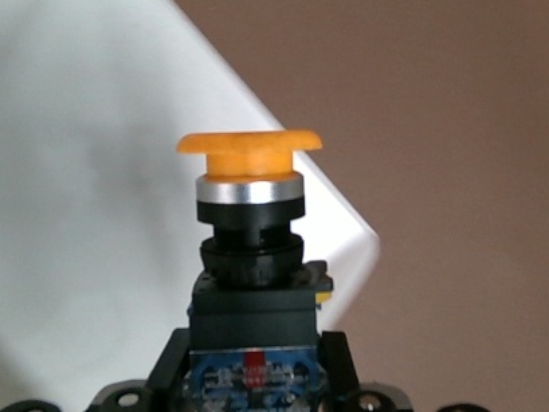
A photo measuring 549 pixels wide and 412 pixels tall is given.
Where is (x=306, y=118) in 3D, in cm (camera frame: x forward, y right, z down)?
(52.1, 3.3, -8.9)

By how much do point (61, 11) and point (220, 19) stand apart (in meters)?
0.236

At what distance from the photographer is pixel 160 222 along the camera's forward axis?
0.308m

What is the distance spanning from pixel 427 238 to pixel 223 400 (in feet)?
1.452

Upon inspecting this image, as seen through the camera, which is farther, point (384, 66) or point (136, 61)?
point (384, 66)

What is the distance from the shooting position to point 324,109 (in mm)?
522

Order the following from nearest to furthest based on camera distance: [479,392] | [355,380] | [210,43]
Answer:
[355,380] → [210,43] → [479,392]

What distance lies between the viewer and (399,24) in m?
0.524

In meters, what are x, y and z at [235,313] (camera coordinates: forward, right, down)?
(0.130, -0.009, 0.026)

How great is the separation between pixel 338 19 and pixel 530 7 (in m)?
0.214

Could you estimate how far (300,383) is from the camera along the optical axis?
0.132 m

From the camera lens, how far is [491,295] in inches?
21.63

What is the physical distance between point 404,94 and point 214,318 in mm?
449

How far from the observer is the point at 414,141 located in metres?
0.532

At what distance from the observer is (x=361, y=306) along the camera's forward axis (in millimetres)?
537

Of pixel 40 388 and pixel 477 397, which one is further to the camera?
pixel 477 397

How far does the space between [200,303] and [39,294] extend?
0.213 m

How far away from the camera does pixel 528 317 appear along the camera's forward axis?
554 mm

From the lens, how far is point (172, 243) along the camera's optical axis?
31.0 centimetres

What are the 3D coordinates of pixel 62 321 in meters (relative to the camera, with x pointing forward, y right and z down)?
(0.310, -0.123, 0.066)

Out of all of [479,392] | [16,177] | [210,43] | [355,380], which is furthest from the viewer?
[479,392]

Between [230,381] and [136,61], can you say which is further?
[136,61]

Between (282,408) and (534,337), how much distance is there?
516 mm
